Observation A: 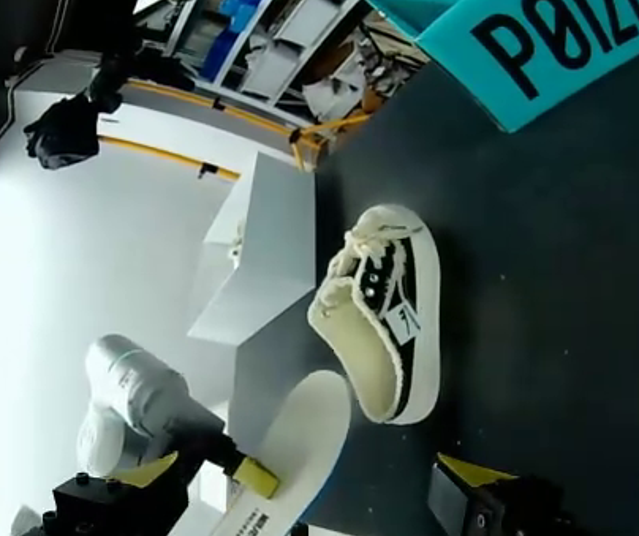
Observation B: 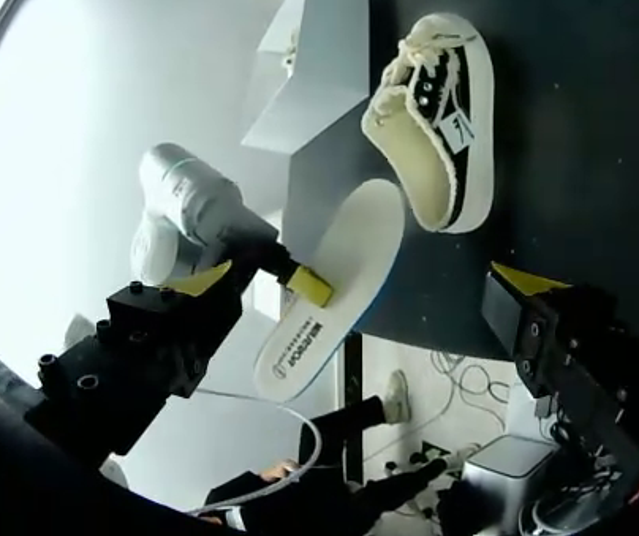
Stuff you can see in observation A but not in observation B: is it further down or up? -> up
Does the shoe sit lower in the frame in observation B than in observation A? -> no
